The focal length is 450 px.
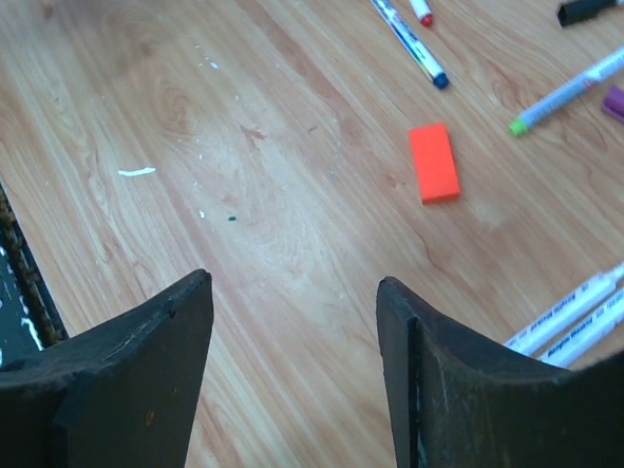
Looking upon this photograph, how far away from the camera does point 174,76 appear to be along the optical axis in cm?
37.4

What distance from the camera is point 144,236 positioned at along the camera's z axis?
1.134 ft

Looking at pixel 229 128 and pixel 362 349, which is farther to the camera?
pixel 229 128

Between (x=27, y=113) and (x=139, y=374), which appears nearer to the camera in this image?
(x=139, y=374)

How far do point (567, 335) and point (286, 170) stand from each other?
0.681 feet

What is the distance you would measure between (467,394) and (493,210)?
24.6 centimetres

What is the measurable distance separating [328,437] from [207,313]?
17.5cm

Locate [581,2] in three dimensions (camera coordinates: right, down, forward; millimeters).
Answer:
(179, -154, 297)

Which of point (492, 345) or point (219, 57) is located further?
point (219, 57)

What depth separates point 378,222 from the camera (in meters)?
0.306

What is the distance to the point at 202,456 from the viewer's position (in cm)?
29.7

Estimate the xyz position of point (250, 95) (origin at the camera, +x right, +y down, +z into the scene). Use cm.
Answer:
(-4.8, -10.8, 35.2)

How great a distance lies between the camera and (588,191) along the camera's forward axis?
10.98 inches

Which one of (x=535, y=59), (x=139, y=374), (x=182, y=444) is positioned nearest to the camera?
(x=139, y=374)

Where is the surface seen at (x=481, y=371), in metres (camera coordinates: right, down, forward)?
(0.026, 0.021, 0.070)

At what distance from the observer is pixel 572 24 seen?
11.99 inches

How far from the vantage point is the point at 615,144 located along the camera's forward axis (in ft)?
0.924

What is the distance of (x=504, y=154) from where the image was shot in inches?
11.67

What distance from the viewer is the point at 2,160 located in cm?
39.8

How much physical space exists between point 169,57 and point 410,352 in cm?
35.9

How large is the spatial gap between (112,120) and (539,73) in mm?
330

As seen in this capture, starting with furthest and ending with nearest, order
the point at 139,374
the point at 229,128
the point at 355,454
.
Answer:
the point at 229,128
the point at 355,454
the point at 139,374

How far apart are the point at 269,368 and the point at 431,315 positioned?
0.213 m
